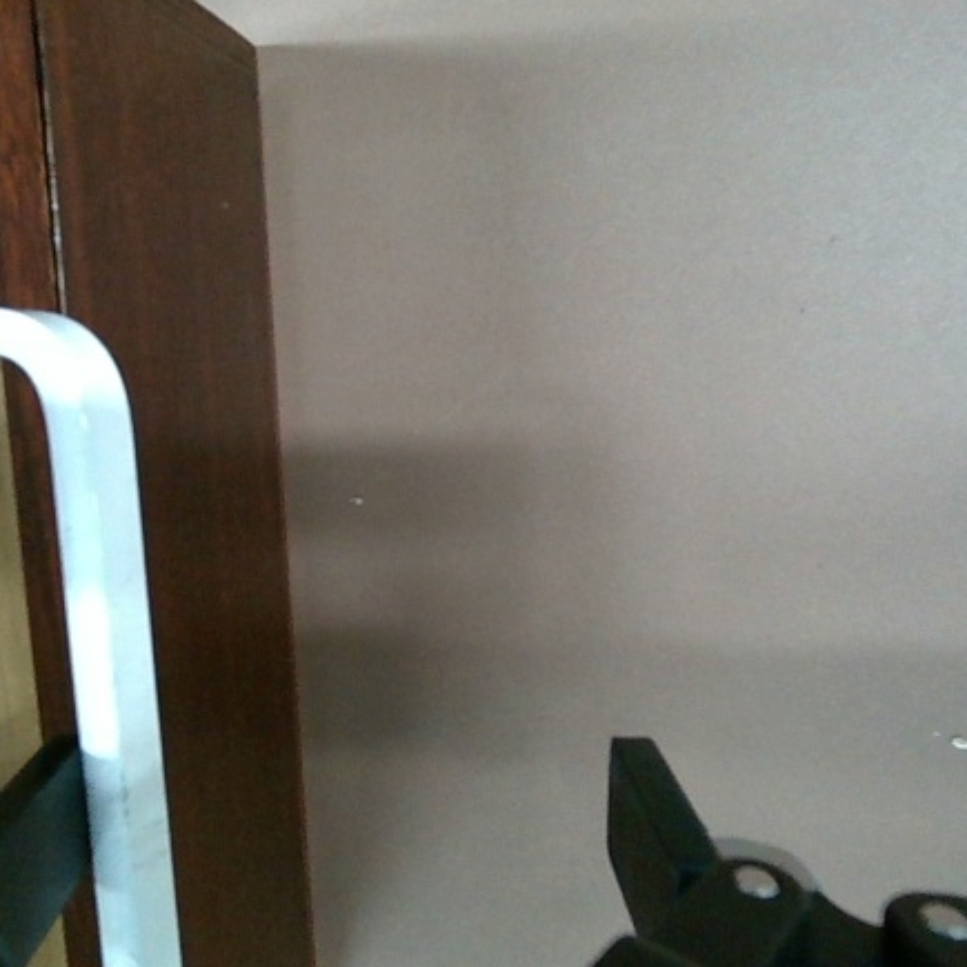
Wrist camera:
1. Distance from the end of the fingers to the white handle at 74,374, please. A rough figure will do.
I'd put it at 9 centimeters.
